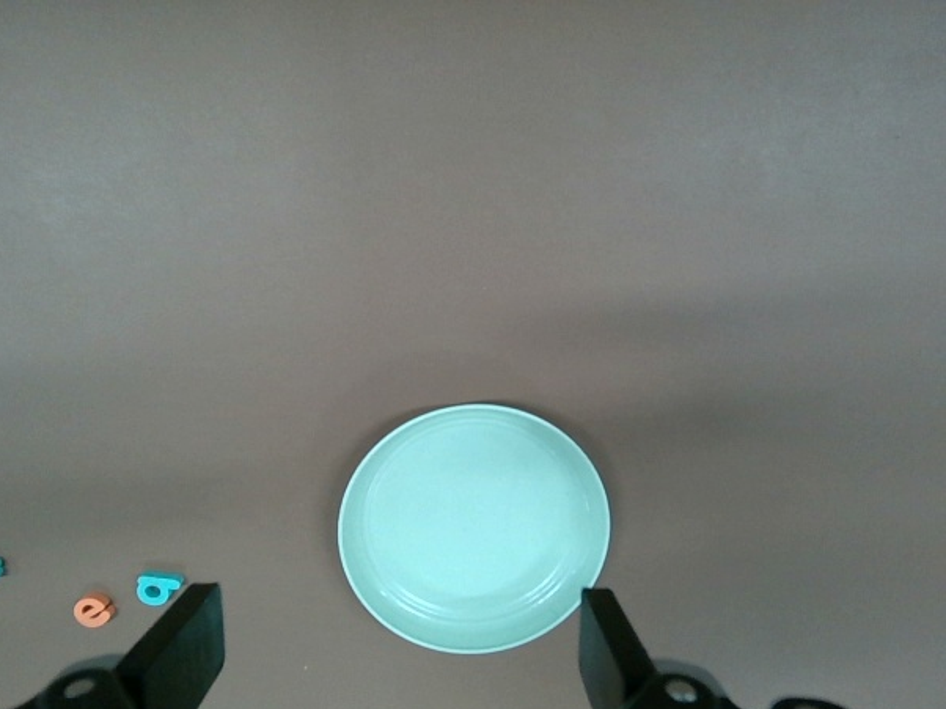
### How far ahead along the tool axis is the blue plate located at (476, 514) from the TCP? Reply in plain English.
Depth-wise, along the approach, the blue plate located at (476, 514) lies in front of the fingers by 28.9 centimeters.

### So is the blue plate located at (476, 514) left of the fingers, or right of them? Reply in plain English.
Measured against the claw, the blue plate located at (476, 514) lies right.

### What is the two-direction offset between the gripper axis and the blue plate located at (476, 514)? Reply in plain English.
To line the gripper up with the blue plate located at (476, 514) in its own frame, it should move 3.6 centimeters right and 7.6 centimeters down.

